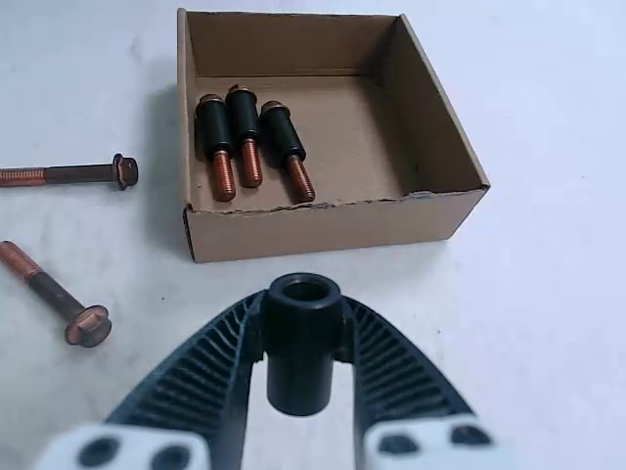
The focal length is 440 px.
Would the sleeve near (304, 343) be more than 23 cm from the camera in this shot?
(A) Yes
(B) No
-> B
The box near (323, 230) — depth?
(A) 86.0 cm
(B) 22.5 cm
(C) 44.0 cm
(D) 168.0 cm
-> B
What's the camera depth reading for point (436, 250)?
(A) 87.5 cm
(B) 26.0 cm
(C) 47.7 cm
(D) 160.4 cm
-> B
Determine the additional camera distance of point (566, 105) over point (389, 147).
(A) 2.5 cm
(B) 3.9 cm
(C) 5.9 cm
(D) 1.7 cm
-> C
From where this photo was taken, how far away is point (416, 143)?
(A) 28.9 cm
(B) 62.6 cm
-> A
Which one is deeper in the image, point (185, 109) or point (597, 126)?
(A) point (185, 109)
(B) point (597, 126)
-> B
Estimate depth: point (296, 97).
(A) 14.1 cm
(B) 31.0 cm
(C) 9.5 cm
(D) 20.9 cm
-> B
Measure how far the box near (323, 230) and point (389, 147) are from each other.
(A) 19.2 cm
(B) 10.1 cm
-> B
